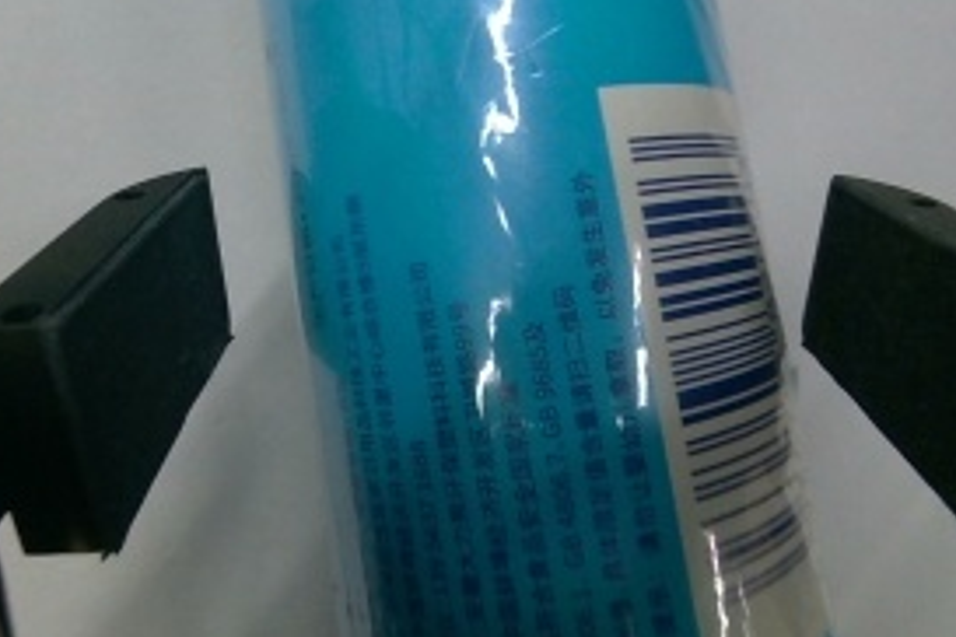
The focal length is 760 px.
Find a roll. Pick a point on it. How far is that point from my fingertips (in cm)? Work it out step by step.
Where the fingertips would meet: pixel (499, 201), depth ≈ 10.8 cm
Roll: pixel (513, 306), depth ≈ 7.4 cm
Forward = object depth − fingertip depth = 7.4 − 10.8 = -3.4 cm
Right of the fingertips ≈ 0.0 cm
Down from the fingertips ≈ 1.2 cm
Straight-line distance = √(forward² + right² + down²) = √((-3.4)² + 0.0² + 1.2²) = 3.6 cm
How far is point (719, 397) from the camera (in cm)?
7.6
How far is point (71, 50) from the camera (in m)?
0.133
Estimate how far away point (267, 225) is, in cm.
13.0
